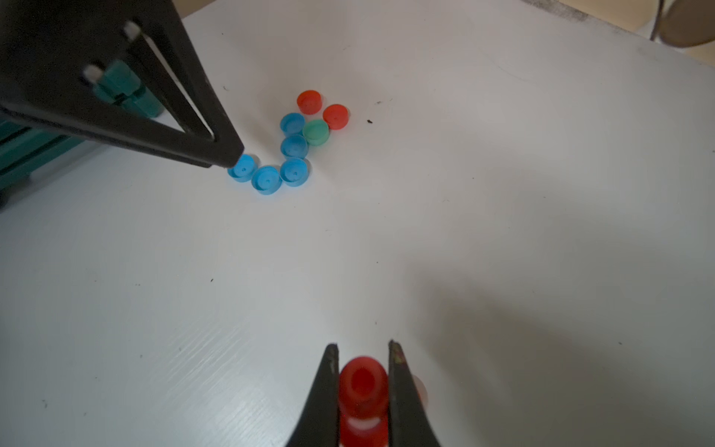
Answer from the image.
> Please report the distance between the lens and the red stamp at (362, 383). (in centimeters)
7.4 cm.
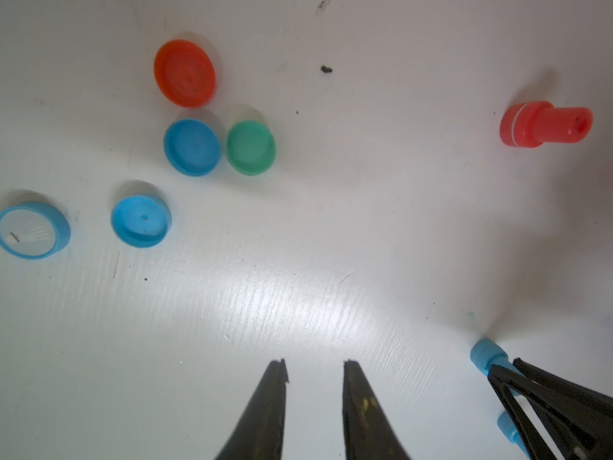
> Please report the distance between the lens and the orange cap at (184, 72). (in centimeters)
12.4 cm.
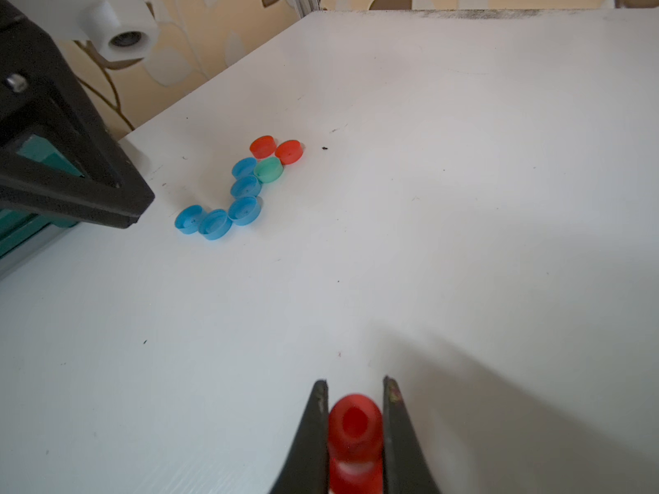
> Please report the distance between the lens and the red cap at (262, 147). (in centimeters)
29.2 cm.
